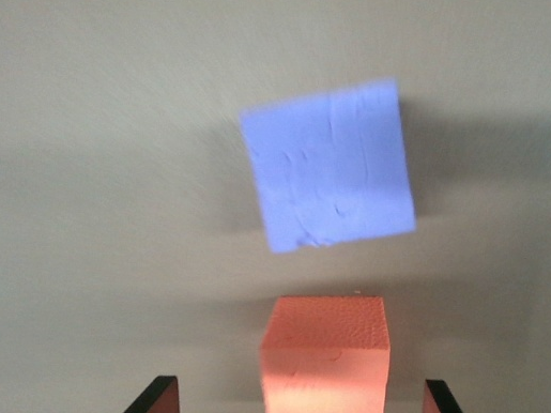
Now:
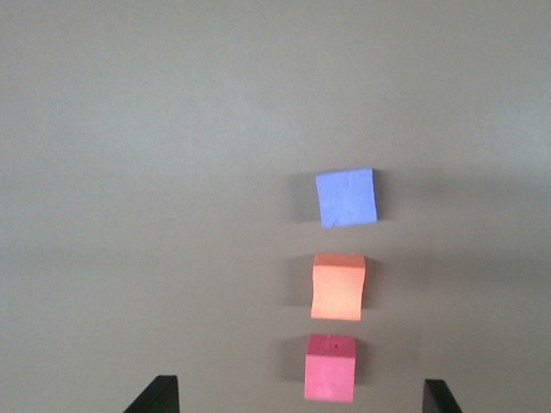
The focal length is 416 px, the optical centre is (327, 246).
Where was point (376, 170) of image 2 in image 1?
[402, 100]
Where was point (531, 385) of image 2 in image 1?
out of view
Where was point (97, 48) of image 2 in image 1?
out of view
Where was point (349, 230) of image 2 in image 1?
[347, 244]
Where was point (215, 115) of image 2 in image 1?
out of view
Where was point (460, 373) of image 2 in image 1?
out of view
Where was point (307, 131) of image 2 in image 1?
[230, 13]
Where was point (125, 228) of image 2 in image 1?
out of view
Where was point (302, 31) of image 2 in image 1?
out of view
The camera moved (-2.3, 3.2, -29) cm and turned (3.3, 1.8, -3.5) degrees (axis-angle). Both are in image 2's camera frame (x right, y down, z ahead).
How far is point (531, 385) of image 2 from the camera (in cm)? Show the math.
In image 1: out of view, so can't triangulate
Depth ≈ 55.4 cm
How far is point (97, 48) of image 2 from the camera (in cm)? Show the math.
In image 1: out of view, so can't triangulate
Depth ≈ 48.8 cm
